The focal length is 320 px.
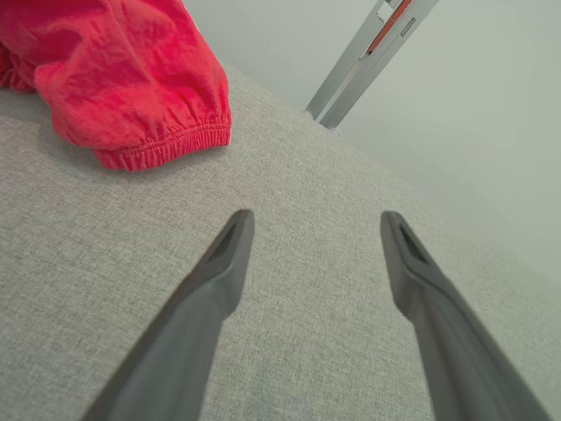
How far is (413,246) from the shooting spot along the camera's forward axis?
8.6 centimetres

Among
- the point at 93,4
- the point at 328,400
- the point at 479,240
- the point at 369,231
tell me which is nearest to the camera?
the point at 93,4

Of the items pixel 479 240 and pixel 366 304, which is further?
pixel 479 240

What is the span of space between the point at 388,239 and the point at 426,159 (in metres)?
0.696

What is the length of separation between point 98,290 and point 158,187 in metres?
0.074

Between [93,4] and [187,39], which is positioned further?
[187,39]

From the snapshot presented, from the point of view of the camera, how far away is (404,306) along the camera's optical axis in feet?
0.267

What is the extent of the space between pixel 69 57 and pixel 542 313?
20.98 inches

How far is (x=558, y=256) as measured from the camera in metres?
0.812

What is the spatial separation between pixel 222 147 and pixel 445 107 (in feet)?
1.806

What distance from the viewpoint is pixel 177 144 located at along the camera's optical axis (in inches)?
8.12

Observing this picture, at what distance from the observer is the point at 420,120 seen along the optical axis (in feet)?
2.130

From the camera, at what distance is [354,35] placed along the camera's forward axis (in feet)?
1.862

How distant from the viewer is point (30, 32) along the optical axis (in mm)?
159

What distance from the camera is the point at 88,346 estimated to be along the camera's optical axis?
145 mm

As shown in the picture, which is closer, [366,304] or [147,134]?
[147,134]

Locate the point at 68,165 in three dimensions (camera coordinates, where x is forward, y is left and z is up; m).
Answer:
(0.189, 0.121, 0.026)

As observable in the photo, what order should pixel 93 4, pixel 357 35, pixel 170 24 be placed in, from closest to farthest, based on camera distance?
pixel 93 4, pixel 170 24, pixel 357 35

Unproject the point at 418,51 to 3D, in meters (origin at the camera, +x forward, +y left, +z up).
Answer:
(0.564, -0.258, 0.299)

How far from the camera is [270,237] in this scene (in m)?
0.228

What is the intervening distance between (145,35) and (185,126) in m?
0.058

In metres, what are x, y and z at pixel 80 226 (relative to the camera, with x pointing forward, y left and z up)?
(0.173, 0.104, -0.008)

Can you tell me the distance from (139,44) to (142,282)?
0.454 feet
